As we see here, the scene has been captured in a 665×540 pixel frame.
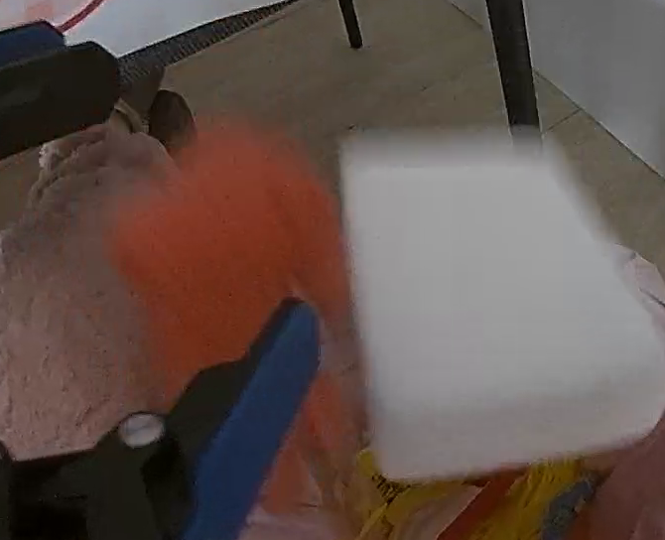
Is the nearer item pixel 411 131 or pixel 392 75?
pixel 411 131

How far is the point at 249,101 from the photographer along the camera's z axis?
2.816 ft

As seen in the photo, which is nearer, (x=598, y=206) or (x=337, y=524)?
(x=337, y=524)

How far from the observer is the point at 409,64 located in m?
0.831

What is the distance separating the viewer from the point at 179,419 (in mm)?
90

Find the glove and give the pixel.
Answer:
[218, 236]

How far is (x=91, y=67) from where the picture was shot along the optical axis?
0.402ft

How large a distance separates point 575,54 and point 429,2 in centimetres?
32.2

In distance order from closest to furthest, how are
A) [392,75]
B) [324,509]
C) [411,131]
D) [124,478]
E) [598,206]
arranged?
[124,478] < [324,509] < [598,206] < [411,131] < [392,75]

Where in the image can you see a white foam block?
[496, 306]

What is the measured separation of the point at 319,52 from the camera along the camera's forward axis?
886 mm

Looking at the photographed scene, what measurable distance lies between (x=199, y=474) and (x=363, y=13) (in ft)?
3.118

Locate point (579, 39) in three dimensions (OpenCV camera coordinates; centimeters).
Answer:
(28.7, -27.3, 64.5)

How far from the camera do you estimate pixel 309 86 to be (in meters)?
0.850

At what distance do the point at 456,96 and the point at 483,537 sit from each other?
57.6 centimetres

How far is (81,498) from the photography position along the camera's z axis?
80 millimetres

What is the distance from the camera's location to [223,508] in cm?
8.3

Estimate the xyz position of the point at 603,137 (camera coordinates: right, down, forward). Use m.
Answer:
(0.335, -0.161, 0.693)

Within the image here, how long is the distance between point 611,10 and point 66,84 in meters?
0.612
